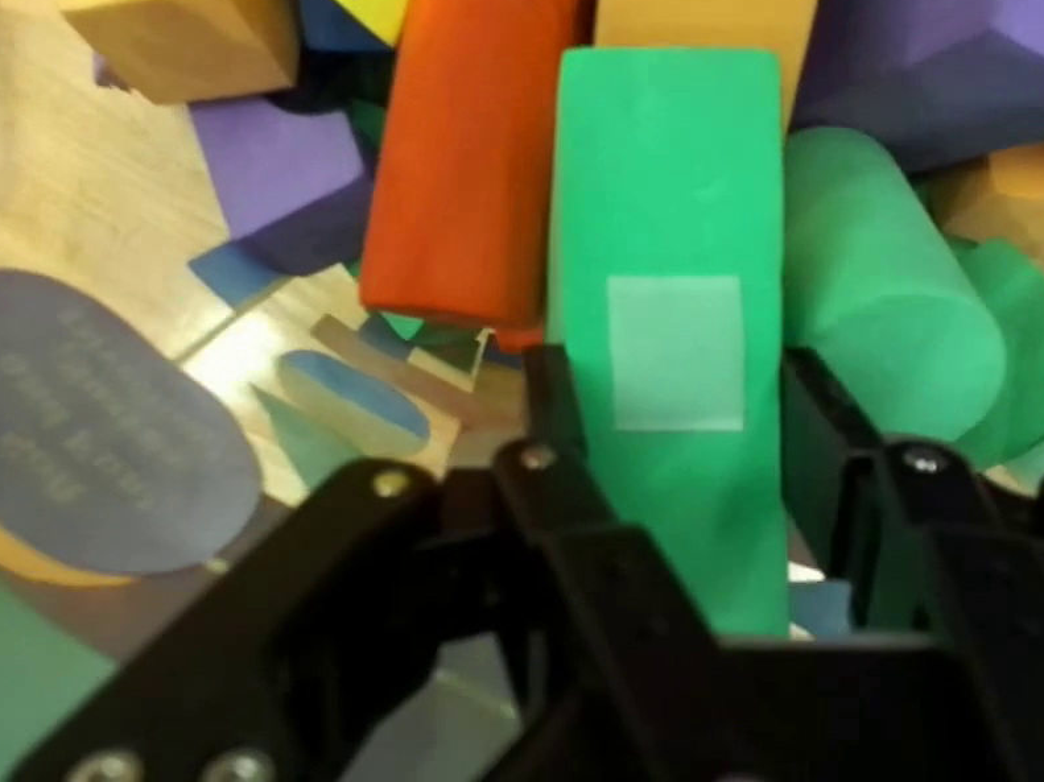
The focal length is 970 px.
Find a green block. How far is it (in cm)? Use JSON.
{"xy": [672, 190], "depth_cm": 16.2}
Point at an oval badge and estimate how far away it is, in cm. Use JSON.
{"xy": [93, 426], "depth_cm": 16.1}
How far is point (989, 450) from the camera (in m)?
0.21
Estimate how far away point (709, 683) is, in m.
0.08
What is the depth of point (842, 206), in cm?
18.6
